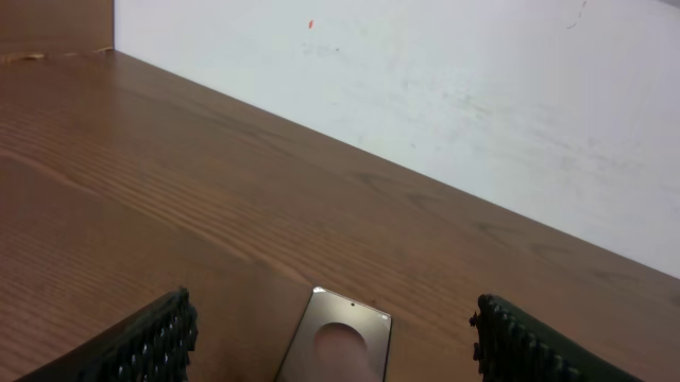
**For the white wall at pixel (426, 96) and the point at (422, 267), which is farther from the camera?**
The white wall at pixel (426, 96)

**Could you check which is nearer to the camera, the point at (232, 310) or the point at (111, 324)?**
The point at (111, 324)

**delta depth the point at (507, 80) vs the point at (343, 256)? Don't use digits.**
Sixteen centimetres

**Say the depth of the point at (614, 153). Don't use digits.**
Fifty-four centimetres

**Need depth of the point at (189, 151) from the camera. Don't use digits.**
Forty-four centimetres

